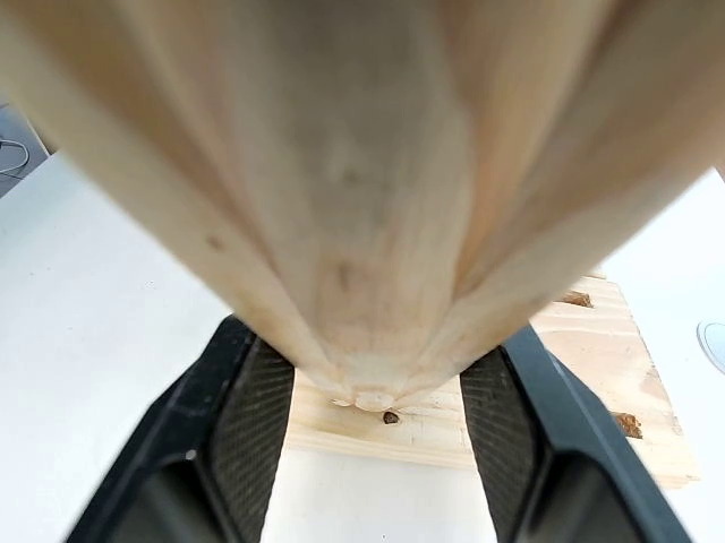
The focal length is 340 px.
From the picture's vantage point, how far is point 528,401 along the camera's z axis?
5.7 cm

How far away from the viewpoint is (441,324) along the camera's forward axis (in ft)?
0.190

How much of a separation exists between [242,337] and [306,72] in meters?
0.050

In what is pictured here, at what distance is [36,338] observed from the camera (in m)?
0.191

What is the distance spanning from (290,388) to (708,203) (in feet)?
1.551

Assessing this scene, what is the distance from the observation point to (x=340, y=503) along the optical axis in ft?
0.541

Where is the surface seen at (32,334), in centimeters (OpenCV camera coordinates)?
(-19.0, 3.0, 19.2)

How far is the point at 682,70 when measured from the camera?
32mm

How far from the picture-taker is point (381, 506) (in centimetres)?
16.7

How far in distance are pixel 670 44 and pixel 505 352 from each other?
0.048 metres

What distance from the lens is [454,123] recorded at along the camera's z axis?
0.118 ft

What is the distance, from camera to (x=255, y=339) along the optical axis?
6.7cm

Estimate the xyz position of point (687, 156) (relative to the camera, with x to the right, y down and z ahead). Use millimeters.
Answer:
(36, -14, 39)

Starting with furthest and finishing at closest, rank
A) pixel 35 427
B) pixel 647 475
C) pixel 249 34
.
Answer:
pixel 35 427 > pixel 647 475 > pixel 249 34

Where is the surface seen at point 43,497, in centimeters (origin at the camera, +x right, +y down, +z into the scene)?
(-14.9, 9.9, 15.3)

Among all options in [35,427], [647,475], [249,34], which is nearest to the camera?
[249,34]

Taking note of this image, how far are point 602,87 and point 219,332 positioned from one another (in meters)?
0.069

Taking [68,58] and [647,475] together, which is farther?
[647,475]

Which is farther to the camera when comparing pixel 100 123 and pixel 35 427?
pixel 35 427

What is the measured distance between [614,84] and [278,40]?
0.106 ft

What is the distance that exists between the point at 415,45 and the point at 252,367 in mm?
56

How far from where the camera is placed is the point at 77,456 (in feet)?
0.540

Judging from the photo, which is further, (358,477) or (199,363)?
(358,477)
